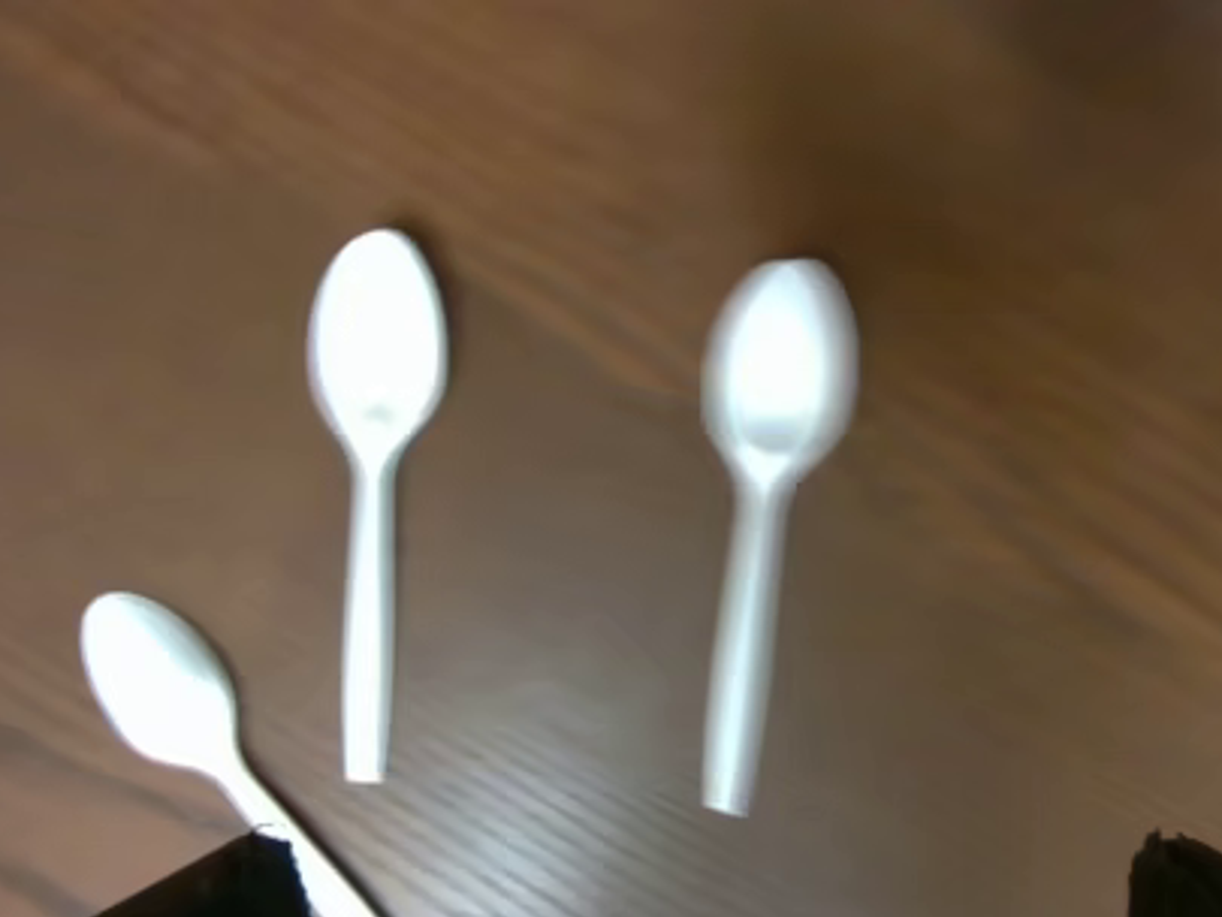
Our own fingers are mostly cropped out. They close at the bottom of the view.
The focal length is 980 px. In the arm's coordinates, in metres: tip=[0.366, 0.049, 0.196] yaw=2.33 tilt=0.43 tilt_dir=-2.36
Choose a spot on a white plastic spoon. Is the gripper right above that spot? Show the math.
White plastic spoon: pixel (782, 330)
Spot straight below the gripper: (710, 638)
Error right in the image ~ 0.021 m
Error up in the image ~ 0.095 m
Image right, in the arm's axes = (cos(yaw), sin(yaw)) = (cos(2.33), sin(2.33)) = (-0.688, 0.725)
Image up, in the arm's axes = (-sin(yaw), cos(yaw)) = (-0.725, -0.688)
Move = error right * image right + error up * image up = 0.021 * (-0.688, 0.725) + 0.095 * (-0.725, -0.688) = (-0.083, -0.050) m
Target = tip + move = (0.366, 0.049) + (-0.083, -0.050) = (0.283, -0.001) m
Length of the move = sqrt((-0.083)**2 + (-0.050)**2) = 0.097 m
Lined up (within 0.02 m)? 0.097 >= 0.02, so no
